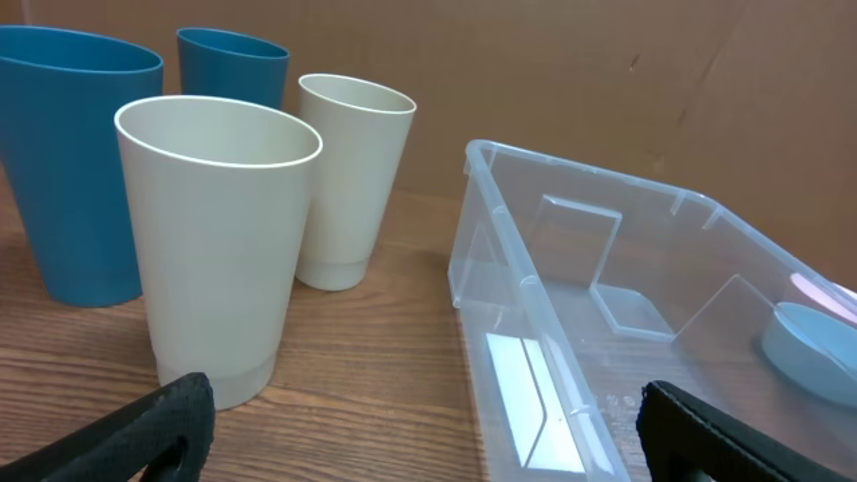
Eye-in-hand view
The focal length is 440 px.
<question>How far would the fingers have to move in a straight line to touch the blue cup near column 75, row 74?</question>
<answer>about 9.9 in</answer>
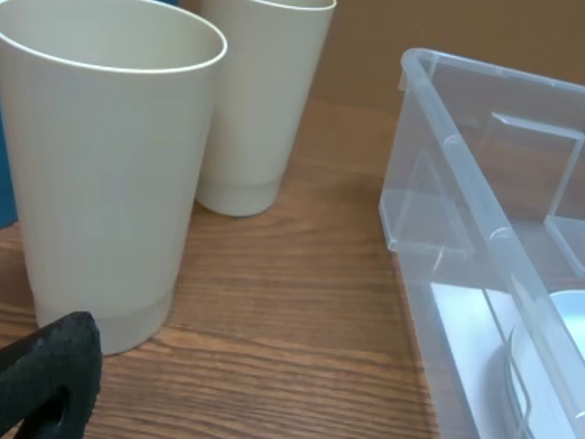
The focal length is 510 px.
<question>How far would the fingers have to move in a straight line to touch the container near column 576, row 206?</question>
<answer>about 17.6 in</answer>
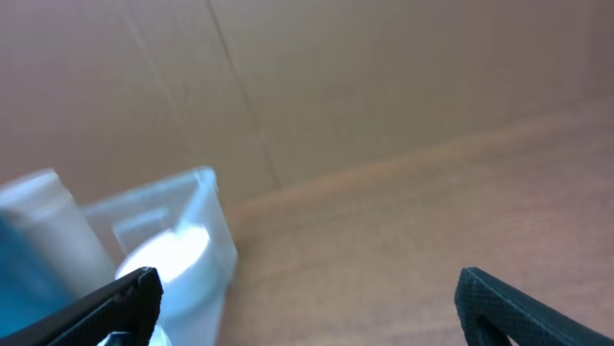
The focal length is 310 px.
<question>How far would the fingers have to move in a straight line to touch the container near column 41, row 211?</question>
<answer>about 15.7 in</answer>
